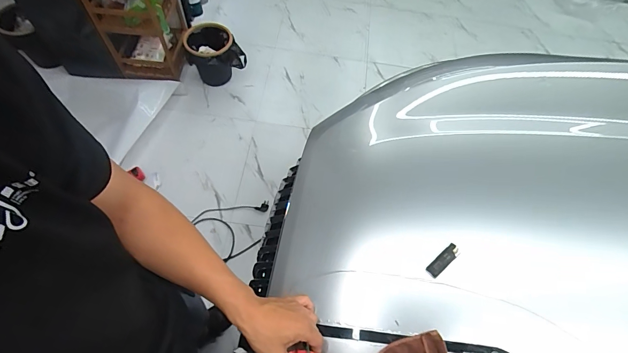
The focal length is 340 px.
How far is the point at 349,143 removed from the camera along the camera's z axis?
1473 mm

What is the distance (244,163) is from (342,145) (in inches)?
22.94

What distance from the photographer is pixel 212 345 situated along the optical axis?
54.34 inches

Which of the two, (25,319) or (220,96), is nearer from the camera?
(25,319)

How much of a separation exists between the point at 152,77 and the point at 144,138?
377 millimetres

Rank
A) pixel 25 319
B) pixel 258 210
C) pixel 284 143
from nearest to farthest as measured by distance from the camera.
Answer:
1. pixel 25 319
2. pixel 258 210
3. pixel 284 143

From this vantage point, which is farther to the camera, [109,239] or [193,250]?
[193,250]

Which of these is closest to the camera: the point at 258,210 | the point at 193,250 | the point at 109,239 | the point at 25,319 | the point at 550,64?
the point at 25,319

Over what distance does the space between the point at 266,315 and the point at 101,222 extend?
0.265 metres

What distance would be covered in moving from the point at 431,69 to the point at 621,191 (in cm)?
145.9

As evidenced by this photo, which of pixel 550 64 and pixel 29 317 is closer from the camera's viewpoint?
pixel 29 317

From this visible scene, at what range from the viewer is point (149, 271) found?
48.4 centimetres

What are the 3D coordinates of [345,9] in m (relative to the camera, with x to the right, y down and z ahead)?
(0.235, -1.231, 2.480)

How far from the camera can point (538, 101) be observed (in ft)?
3.150

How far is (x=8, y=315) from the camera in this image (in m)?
0.242

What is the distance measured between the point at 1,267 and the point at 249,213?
1424 millimetres

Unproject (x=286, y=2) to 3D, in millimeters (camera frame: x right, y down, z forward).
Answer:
(-197, -1273, 2454)

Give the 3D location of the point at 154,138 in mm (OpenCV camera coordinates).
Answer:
(-819, -197, 1727)

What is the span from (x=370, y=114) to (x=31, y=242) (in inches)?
29.67

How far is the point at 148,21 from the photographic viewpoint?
5.103 feet

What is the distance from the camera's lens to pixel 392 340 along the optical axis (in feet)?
1.817

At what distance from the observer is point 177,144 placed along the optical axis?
1.771m

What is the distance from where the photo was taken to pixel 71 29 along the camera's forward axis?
1707 millimetres
